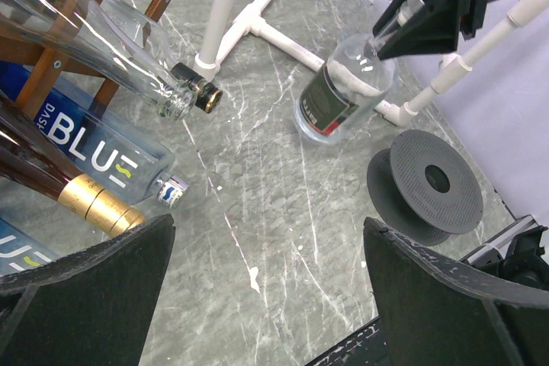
Benchmarked against the wine bottle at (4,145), is the grey perforated spool farther or closer from the viewer's standpoint?
Answer:
farther
The wine bottle is fixed in place; which horizontal direction should the grey perforated spool be shifted to reach it?
Answer:
left
As the frame is displayed, does the wine bottle sit down or up from the grey perforated spool?
Answer:
up
